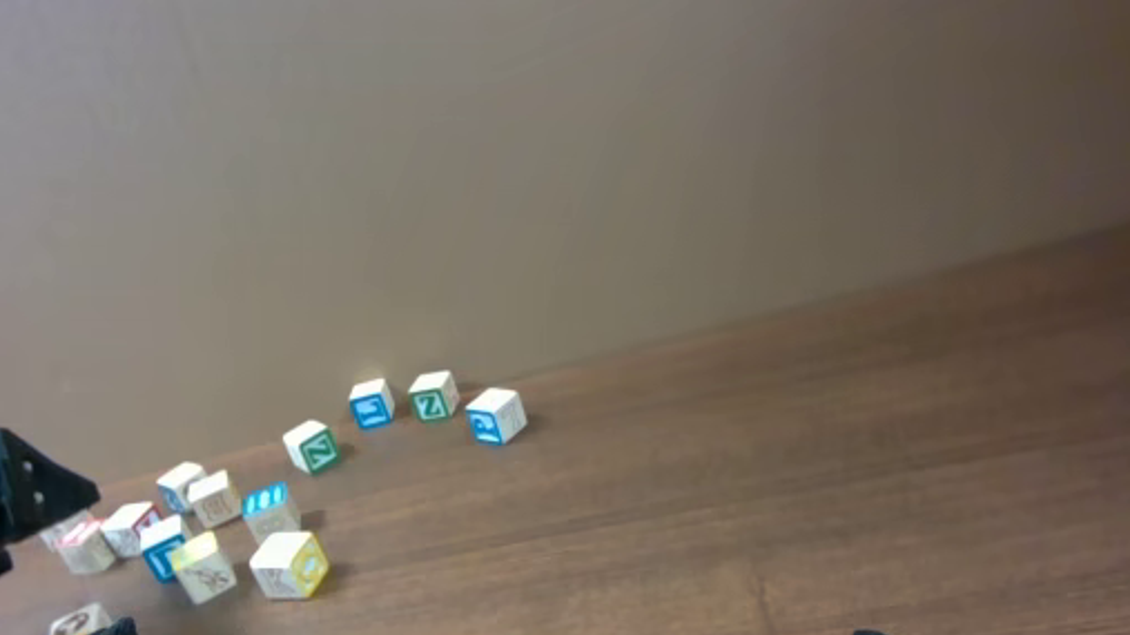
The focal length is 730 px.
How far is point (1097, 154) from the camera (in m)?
0.543
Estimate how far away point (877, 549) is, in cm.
34.0
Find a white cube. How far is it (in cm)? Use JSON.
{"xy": [201, 567], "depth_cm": 46.0}
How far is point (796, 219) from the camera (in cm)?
57.4
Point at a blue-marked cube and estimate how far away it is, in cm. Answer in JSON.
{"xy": [371, 399], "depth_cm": 62.0}
